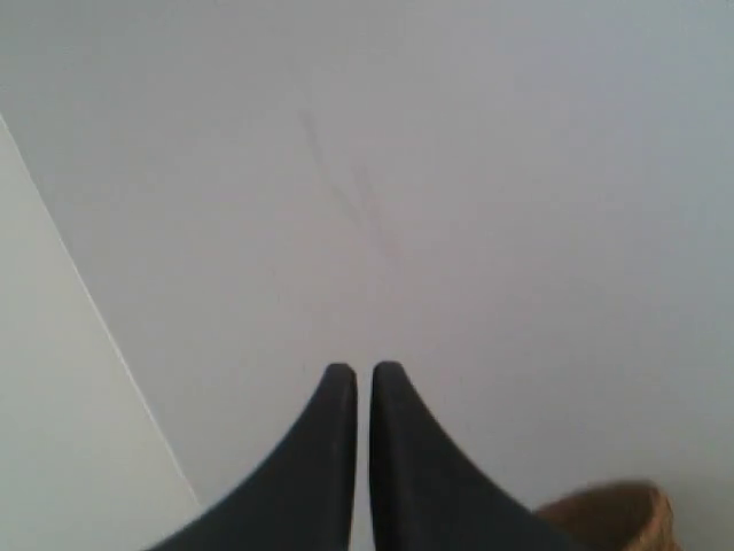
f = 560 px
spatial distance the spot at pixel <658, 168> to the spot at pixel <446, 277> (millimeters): 231
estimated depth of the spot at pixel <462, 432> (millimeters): 680
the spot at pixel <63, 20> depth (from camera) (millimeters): 728
